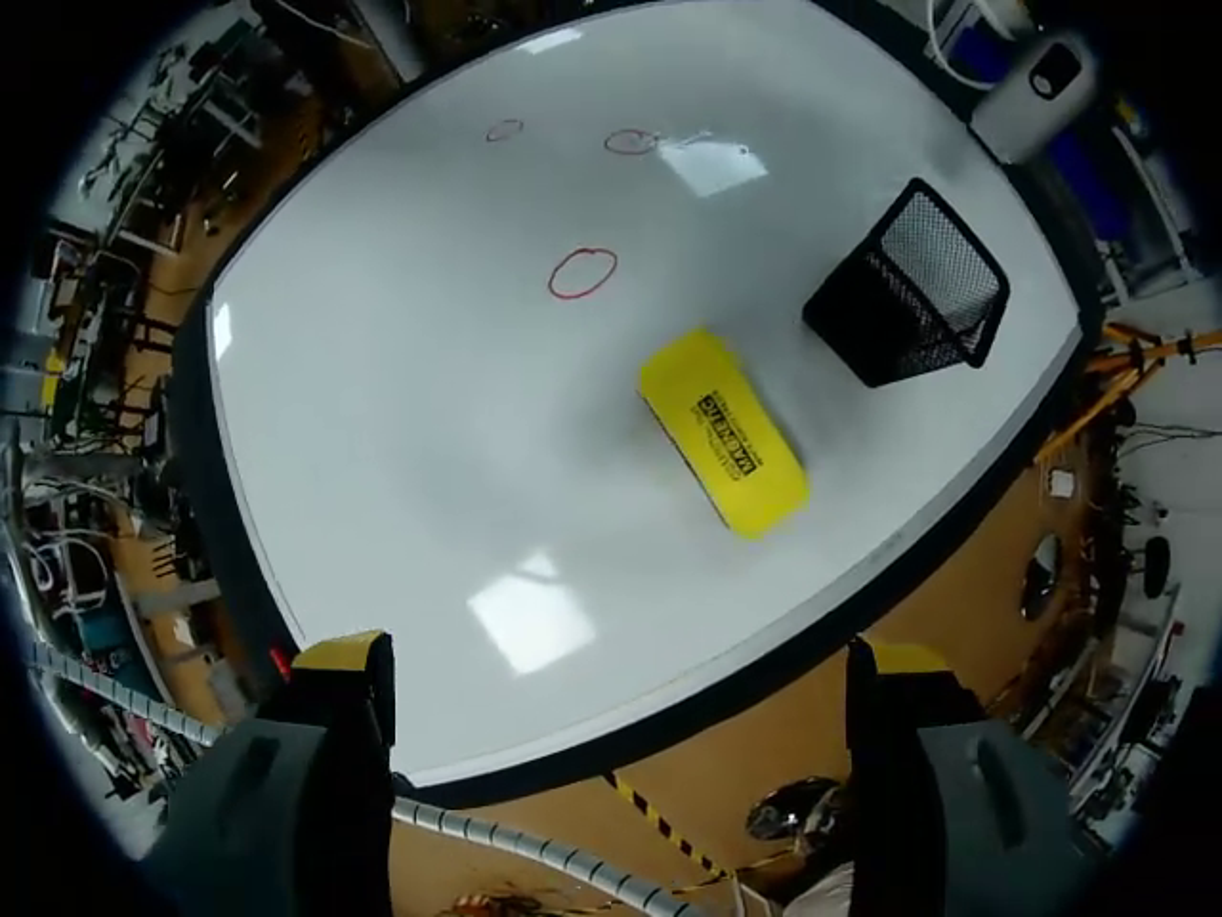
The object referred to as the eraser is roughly 4.4 in long.
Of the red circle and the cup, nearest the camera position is the cup.
